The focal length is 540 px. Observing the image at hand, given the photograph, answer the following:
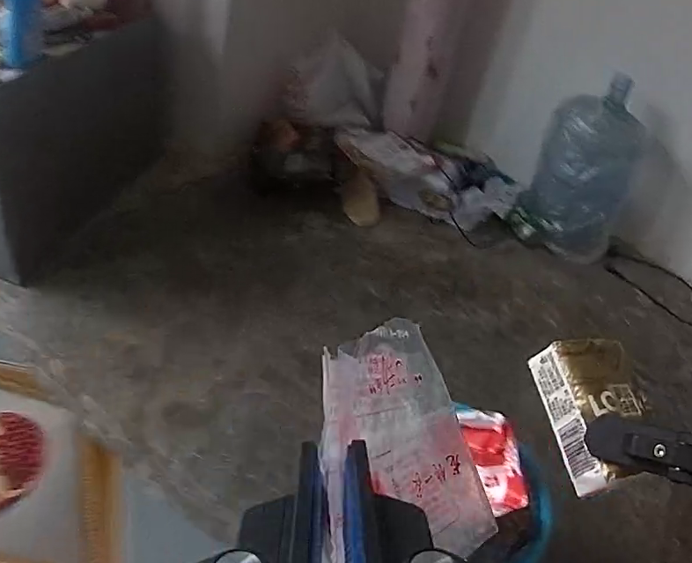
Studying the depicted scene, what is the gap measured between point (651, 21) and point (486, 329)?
97.1cm

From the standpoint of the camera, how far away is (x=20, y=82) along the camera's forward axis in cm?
74.8

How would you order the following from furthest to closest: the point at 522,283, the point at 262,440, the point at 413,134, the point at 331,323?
the point at 413,134
the point at 522,283
the point at 331,323
the point at 262,440

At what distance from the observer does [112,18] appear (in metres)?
0.975

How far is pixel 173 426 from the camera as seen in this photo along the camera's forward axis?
76.2cm

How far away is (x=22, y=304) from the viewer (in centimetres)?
88.0

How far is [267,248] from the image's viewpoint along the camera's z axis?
1129 mm

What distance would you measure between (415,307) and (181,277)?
0.463 meters

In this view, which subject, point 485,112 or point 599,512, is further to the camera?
point 485,112

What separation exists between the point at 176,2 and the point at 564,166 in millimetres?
1042

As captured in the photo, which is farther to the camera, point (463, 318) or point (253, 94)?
point (253, 94)

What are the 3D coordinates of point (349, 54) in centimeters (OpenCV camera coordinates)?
(1.3, -62.1, 139.1)

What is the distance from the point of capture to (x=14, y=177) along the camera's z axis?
0.814m

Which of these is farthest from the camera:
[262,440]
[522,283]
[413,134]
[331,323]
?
[413,134]

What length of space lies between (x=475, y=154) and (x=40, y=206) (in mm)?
1217

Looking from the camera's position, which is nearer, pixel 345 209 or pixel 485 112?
pixel 345 209

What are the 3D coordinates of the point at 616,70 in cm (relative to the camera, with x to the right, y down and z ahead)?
(74.4, -59.3, 128.4)

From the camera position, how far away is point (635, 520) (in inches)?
30.53

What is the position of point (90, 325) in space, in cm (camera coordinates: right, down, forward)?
(-45.0, 7.1, 87.9)

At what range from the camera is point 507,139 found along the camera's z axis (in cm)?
155.3

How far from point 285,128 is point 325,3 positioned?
0.413 m

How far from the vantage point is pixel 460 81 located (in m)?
1.534

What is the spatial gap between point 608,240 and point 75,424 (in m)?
1.430
